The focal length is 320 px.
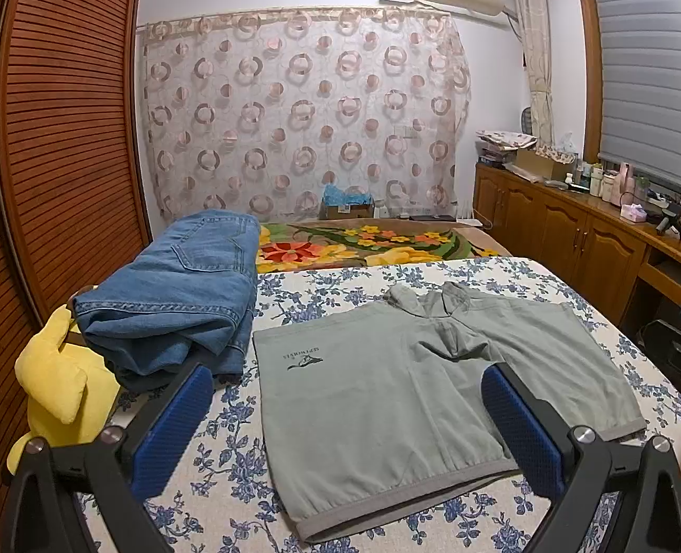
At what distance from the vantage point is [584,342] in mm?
334

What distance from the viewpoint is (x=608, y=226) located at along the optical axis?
41.33 inches

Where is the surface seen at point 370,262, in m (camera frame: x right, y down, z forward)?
(0.111, -0.051, 1.179)

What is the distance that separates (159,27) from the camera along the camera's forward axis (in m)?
1.405

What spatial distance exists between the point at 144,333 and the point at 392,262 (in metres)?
1.002

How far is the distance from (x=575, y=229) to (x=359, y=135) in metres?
1.440

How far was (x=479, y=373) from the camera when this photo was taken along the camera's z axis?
1.016ft

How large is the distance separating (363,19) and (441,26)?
547mm

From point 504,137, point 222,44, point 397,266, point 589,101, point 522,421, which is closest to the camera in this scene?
point 522,421

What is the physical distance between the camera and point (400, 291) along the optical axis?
442 mm

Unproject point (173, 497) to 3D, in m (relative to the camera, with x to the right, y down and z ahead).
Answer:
(-0.136, 0.178, 0.188)

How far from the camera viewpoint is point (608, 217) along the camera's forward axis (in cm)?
104.8

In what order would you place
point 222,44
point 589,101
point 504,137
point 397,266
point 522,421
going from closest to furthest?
1. point 522,421
2. point 397,266
3. point 589,101
4. point 222,44
5. point 504,137

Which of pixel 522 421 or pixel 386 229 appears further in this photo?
pixel 386 229

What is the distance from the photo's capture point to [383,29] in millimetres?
1643

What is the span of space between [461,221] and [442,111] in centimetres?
81.9

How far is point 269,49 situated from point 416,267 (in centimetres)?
189.3

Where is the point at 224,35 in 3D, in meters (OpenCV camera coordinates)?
(-0.755, -1.534, 1.541)

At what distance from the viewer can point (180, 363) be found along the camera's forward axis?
10.38 inches

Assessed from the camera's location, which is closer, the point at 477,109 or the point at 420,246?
the point at 420,246

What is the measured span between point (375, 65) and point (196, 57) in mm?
1177

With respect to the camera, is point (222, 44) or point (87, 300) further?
point (222, 44)

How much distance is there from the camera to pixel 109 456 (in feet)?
0.174
